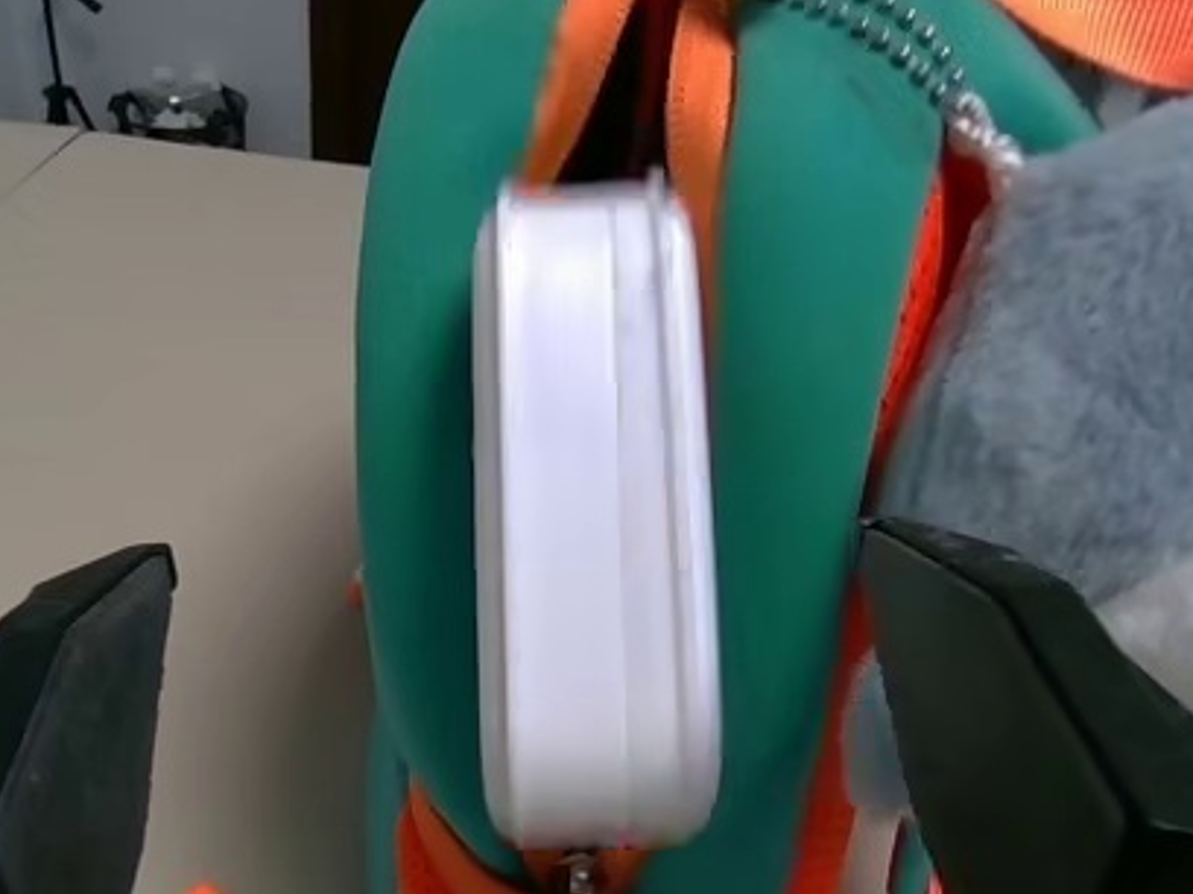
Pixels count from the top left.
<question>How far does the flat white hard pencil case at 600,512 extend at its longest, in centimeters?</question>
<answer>8.9 cm</answer>
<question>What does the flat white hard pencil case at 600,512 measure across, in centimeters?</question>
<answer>3.0 cm</answer>
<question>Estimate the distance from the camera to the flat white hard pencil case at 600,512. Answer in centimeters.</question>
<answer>14.7 cm</answer>
